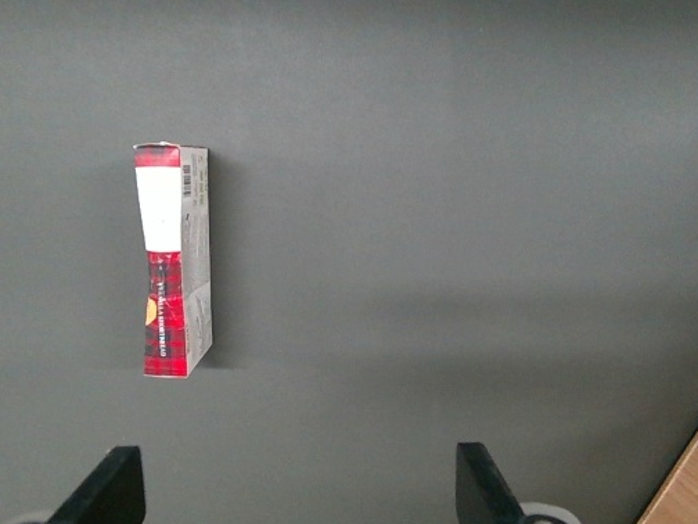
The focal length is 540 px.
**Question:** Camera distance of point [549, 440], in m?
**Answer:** 0.593 m

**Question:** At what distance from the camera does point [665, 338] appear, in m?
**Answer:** 0.571 m

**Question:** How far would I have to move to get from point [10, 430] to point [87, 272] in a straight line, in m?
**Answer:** 0.207 m

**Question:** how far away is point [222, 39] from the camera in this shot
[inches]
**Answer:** 19.8 in

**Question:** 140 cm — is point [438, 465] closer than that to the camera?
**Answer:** yep

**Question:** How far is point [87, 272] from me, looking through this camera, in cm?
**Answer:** 54.1 cm

